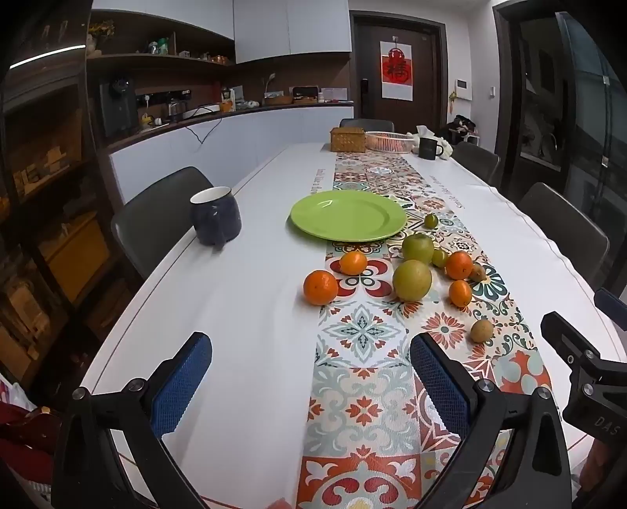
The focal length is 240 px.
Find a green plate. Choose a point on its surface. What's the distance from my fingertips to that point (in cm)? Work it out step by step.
Where the fingertips would meet: at (310, 329), depth ≈ 13.1 cm
Green plate: at (345, 216), depth ≈ 46.0 cm
Ahead = object depth − fingertip depth = 46.0 − 13.1 = 32.9 cm
Right of the fingertips ≈ 6.7 cm
Down from the fingertips ≈ -13.2 cm
Total distance = √(ahead² + right² + down²) = √(32.9² + 6.7² + (-13.2)²) = 36.1 cm
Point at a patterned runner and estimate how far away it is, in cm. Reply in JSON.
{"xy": [377, 441], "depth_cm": 15.8}
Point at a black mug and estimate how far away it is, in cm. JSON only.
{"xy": [216, 219], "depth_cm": 35.9}
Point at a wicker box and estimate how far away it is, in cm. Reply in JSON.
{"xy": [345, 138], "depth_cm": 95.4}
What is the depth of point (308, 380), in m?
0.211
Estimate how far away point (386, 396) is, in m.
0.192
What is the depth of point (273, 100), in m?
1.810
